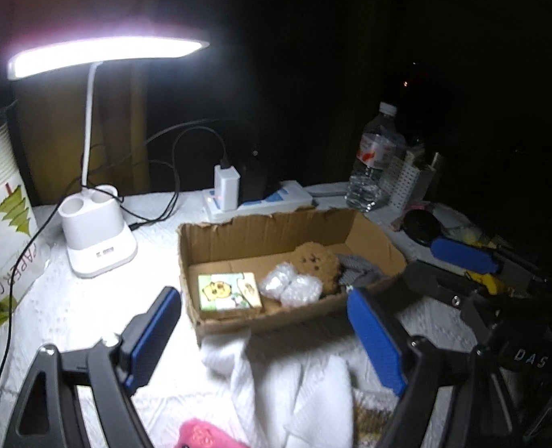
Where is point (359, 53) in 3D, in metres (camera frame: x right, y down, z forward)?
(0.336, -0.662, 0.761)

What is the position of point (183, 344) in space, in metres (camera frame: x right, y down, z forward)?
(-0.096, 0.128, 0.226)

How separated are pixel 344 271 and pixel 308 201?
0.587 ft

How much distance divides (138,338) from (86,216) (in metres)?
0.273

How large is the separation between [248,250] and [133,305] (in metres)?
0.167

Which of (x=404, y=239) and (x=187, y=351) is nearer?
(x=187, y=351)

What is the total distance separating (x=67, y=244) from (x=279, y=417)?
13.88 inches

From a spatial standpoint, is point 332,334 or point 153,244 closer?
point 332,334

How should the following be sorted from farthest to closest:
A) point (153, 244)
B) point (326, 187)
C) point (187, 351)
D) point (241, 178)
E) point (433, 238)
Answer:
1. point (326, 187)
2. point (433, 238)
3. point (241, 178)
4. point (153, 244)
5. point (187, 351)

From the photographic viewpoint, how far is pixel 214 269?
0.307 meters

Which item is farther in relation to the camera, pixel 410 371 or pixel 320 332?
pixel 320 332

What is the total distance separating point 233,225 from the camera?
0.982 feet

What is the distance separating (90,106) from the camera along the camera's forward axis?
0.191m

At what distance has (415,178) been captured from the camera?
0.474 m

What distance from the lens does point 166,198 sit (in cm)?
40.6

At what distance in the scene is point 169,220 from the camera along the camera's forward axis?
37.6 centimetres

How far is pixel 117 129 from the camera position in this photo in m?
0.400

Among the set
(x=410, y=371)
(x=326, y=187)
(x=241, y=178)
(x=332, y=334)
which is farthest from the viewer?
(x=326, y=187)

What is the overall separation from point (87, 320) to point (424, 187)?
67.8 centimetres

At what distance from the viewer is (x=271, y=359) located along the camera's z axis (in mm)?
234

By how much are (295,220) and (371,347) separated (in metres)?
0.255

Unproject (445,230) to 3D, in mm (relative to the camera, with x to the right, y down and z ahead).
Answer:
(390, 14, 473)

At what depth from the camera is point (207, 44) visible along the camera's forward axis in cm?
16.5
